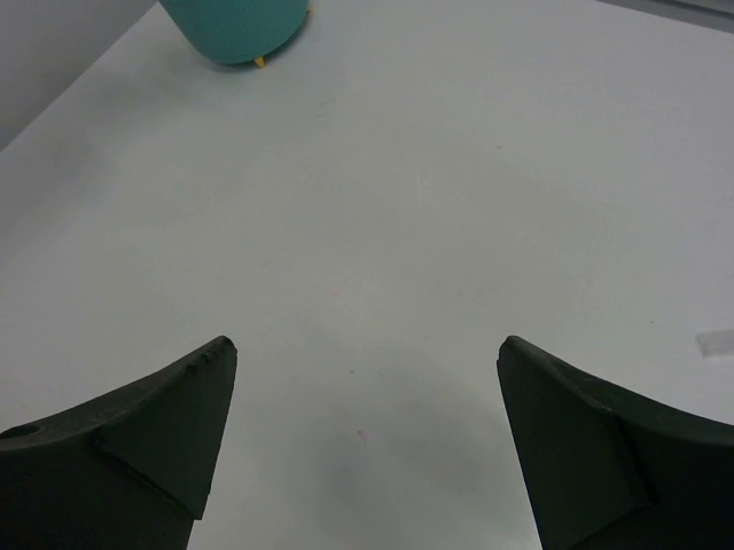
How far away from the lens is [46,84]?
24.62 inches

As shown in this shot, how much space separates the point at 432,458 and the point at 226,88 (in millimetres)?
434

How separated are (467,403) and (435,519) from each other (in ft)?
0.243

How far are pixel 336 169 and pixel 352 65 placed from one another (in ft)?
0.421

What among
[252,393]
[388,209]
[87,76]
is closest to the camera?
[252,393]

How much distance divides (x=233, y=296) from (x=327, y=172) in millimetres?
139

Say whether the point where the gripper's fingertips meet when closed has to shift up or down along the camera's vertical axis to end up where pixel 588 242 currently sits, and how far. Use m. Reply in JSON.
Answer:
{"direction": "up", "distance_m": 0.049}

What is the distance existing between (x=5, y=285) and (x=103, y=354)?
0.550ft

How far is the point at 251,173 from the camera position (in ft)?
1.427

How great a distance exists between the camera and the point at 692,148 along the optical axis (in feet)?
1.094

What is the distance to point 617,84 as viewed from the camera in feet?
1.221

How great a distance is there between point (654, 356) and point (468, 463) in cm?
13.6

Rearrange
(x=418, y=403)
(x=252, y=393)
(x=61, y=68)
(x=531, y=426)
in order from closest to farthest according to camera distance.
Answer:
1. (x=531, y=426)
2. (x=418, y=403)
3. (x=252, y=393)
4. (x=61, y=68)

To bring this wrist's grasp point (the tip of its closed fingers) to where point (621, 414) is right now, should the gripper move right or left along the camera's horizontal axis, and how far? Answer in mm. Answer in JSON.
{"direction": "right", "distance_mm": 48}

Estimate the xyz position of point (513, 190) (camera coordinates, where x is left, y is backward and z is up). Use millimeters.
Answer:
(-111, -357, 69)

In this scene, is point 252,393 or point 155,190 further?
point 155,190

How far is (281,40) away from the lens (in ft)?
1.561

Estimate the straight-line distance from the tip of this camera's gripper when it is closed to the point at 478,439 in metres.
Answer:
0.178

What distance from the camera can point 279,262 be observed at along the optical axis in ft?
1.262

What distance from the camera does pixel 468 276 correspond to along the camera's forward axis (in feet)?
1.106

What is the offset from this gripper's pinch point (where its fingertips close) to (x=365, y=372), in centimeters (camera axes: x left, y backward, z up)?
(0.3, -17.8, -4.5)

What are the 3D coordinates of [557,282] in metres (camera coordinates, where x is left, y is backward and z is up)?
(-0.131, -0.318, -0.003)

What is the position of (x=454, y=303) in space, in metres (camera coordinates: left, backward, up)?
(-0.060, -0.332, -0.018)

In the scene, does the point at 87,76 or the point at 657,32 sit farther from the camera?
the point at 87,76

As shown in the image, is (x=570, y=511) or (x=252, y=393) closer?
(x=570, y=511)

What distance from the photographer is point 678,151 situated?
335 mm

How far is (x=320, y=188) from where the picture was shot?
40.6 centimetres
